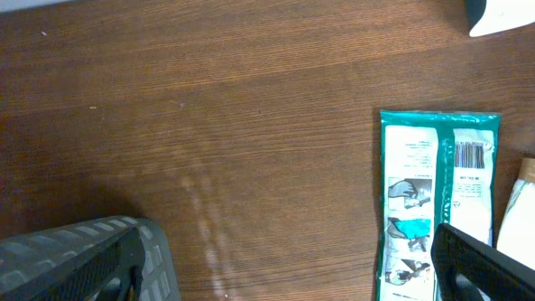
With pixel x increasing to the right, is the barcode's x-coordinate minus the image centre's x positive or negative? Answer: Positive.
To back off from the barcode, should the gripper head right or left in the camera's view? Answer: Left.
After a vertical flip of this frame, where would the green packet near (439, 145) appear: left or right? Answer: Right.
